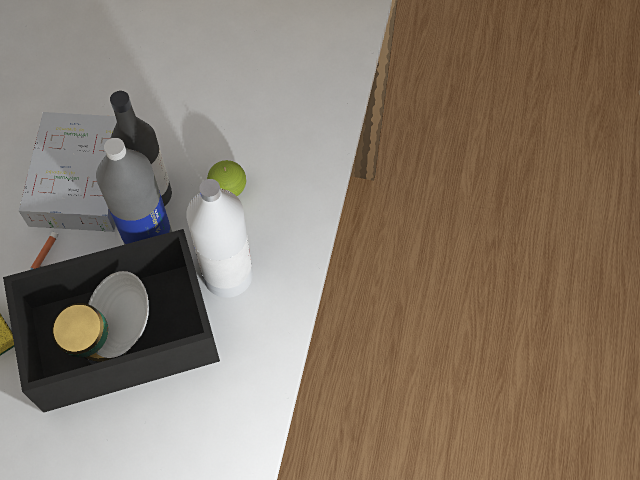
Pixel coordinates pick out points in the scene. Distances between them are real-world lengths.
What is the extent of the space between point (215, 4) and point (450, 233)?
0.97 meters

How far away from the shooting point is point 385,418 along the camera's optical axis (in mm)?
2214

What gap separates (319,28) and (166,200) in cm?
49.9

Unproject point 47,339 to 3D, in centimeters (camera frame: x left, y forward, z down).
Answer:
(46.6, 150.0, 17.0)

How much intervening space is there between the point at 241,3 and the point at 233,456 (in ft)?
3.09

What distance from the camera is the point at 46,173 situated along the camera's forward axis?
1.58 meters

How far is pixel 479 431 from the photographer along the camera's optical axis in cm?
220.2

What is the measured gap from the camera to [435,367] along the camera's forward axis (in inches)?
89.56

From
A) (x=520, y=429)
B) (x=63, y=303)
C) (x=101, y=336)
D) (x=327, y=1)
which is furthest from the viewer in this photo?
(x=520, y=429)

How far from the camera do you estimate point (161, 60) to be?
1.77 m

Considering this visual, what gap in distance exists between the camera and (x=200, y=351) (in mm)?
1420

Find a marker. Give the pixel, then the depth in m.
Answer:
(44, 250), 1.564 m

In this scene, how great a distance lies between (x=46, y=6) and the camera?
182.7 cm

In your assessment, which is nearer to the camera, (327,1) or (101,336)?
(101,336)

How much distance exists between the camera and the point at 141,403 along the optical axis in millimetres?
1455

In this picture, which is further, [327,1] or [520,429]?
[520,429]

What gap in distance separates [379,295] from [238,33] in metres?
0.87

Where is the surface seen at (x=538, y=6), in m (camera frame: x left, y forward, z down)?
(-0.700, 2.812, -0.748)
